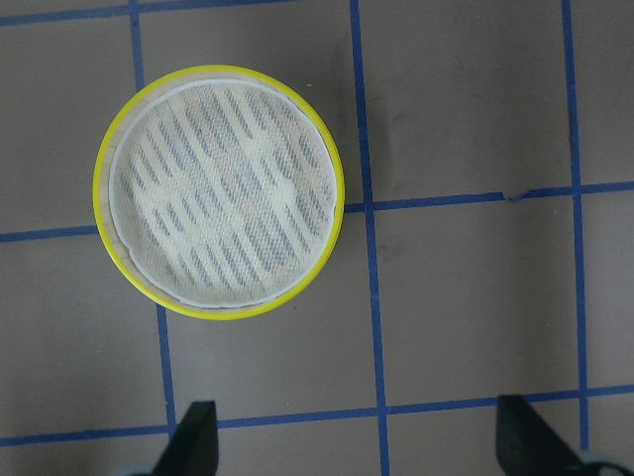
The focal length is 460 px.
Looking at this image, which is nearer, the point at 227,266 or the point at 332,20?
the point at 227,266

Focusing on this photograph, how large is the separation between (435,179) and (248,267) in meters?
0.234

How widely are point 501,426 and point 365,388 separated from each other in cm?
41.1

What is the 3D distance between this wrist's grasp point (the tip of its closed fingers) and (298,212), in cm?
28.7

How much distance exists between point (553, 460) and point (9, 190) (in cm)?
58.0

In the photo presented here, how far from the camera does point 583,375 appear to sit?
1.762 feet

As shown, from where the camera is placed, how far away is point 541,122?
515 mm

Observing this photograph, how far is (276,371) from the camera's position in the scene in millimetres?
532

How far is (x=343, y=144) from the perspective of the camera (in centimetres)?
51.5

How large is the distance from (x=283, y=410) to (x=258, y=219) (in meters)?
0.240

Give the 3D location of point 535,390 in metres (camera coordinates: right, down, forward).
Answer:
(0.253, 0.178, 0.538)

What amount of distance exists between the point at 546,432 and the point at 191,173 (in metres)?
0.374

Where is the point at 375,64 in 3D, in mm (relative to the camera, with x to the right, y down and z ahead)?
(63, -191, 509)

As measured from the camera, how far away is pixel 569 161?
519 mm

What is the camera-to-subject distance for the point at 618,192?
0.522 m

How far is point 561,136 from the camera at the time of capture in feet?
1.696

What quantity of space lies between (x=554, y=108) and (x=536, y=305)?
0.224m

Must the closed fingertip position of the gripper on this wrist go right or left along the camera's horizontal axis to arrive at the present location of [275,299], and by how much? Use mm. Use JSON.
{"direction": "left", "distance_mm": 51}

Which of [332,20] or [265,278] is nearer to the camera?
[265,278]

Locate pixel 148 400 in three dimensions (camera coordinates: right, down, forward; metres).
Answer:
(-0.198, 0.187, 0.533)

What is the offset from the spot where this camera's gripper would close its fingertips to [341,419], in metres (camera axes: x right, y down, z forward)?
(0.014, 0.154, 0.377)

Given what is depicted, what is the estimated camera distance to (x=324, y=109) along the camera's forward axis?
51.2 cm

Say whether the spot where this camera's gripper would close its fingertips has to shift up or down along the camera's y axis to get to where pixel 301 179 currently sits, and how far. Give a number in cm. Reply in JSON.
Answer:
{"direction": "up", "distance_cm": 11.2}

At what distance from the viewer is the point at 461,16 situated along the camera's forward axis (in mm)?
506

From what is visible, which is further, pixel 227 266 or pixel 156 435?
pixel 156 435
